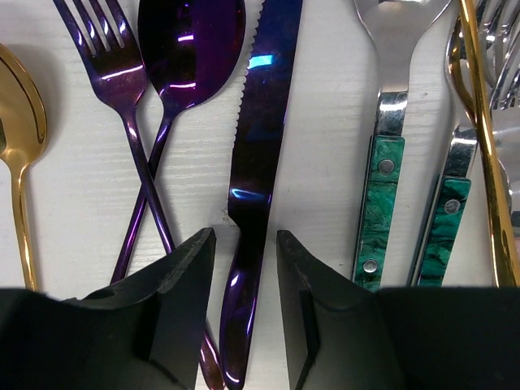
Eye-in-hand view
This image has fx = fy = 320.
> Reading the photo right to left like a line of Arabic text, do you come to the crossed purple fork at 114,73 before or after the photo's centre?
after
> If a wiper moved leftward across the whole photo, which would it pass later, the dark blue-purple knife at 258,146 or the gold spoon at 20,122?
the gold spoon
> If the crossed purple fork at 114,73 drifted to the left in the image and the gold spoon at 20,122 didn't move, would the two get closer horizontally?
yes
